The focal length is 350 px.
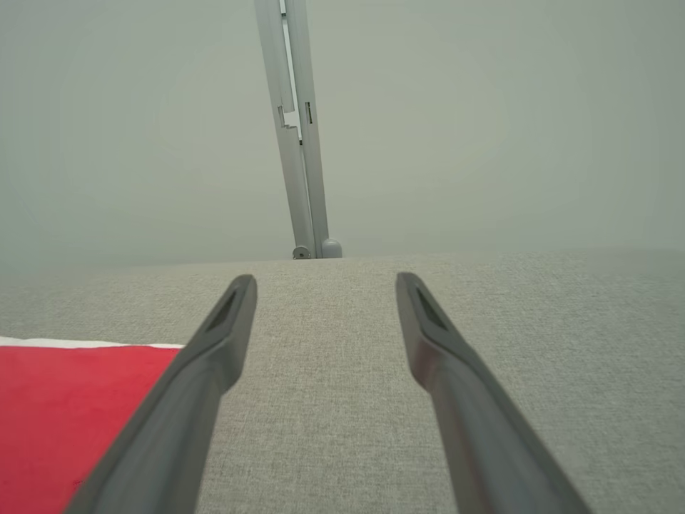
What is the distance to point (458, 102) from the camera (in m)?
0.574

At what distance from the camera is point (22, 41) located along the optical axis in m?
0.542

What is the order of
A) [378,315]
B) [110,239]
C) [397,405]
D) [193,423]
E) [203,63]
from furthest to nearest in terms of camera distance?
[110,239]
[203,63]
[378,315]
[397,405]
[193,423]

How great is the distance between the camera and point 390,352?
0.826 ft

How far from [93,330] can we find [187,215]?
0.432m

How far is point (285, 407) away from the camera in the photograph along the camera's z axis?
21.4 cm

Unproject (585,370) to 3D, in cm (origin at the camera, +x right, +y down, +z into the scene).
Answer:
(15.3, 7.2, 23.3)

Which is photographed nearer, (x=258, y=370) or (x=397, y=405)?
(x=397, y=405)

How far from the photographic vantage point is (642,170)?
1.974 feet

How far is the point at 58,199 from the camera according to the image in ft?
2.251

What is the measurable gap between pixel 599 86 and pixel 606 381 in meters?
0.517

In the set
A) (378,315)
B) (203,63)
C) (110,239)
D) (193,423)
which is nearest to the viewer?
(193,423)

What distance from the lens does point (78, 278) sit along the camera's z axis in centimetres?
39.5

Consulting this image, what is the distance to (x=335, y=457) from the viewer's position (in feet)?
0.612

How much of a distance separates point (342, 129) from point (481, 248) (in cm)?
34.6

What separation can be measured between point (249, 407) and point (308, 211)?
1.640ft

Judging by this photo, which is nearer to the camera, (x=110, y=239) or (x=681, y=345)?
(x=681, y=345)

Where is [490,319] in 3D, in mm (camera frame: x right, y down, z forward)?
(113, 48, 281)

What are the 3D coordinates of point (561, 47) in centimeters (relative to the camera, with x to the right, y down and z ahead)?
(31.9, -30.6, 52.8)

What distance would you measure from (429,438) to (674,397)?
0.482 feet

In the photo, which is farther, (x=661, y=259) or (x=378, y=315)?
(x=661, y=259)

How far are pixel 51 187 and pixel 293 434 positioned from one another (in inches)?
31.03

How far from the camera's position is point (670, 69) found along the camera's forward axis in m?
0.530
